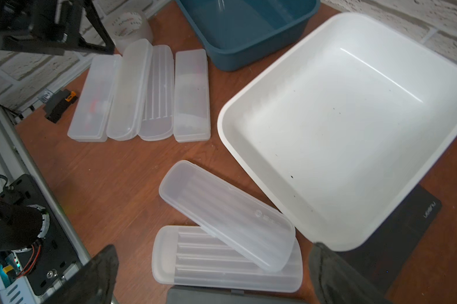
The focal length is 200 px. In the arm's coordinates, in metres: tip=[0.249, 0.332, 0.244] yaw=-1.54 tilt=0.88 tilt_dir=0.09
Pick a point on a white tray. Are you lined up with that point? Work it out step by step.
White tray: at (338, 128)
Where the gripper would land if lowered vertically: (225, 242)
Gap right in the image ~ 0.202 m
Gap up in the image ~ 0.174 m
Image right, in the arm's axes = (cos(yaw), sin(yaw)) = (cos(-1.54), sin(-1.54)) = (0.031, -1.000)
Image up, in the arm's axes = (-sin(yaw), cos(yaw)) = (1.000, 0.031)
Move = gap right * image right + gap up * image up = 0.202 * (0.031, -1.000) + 0.174 * (1.000, 0.031) = (0.180, -0.197) m
Target = tip + move = (0.249, 0.332) + (0.180, -0.197) = (0.429, 0.135) m
Length of the move = sqrt(0.180**2 + (-0.197)**2) = 0.267 m
Lined up (within 0.02 m)? 0.267 >= 0.02, so no
